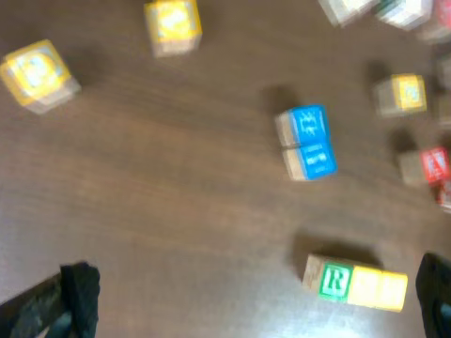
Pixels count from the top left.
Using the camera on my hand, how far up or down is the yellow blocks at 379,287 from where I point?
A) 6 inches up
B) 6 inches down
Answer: B
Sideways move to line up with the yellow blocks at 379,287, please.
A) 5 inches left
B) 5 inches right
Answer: B
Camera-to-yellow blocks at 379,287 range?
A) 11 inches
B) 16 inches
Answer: A
